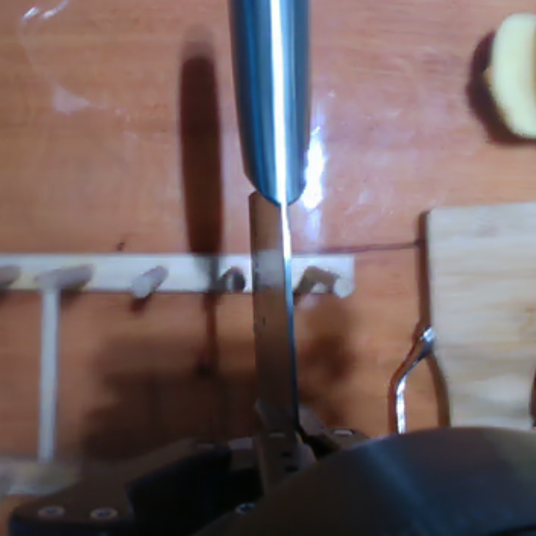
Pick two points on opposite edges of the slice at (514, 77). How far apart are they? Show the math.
Actual size ≈ 2.4 cm
Edge pixels: (488, 80), (535, 75)
Size in the image = √((535 − 488)² + (80 − 75)²) = 47 px
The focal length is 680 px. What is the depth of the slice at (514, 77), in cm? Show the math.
Depth = focal length × actual size ÷ size in the image = 680 × 2.4 ÷ 47 = 34.7 cm
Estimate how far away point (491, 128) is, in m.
0.385
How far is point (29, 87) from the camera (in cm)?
40.8
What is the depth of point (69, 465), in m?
0.393
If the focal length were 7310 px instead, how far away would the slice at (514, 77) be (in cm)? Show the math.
Depth = focal length × actual size ÷ size in the image = 7310 × 2.4 ÷ 47 = 373.3 cm
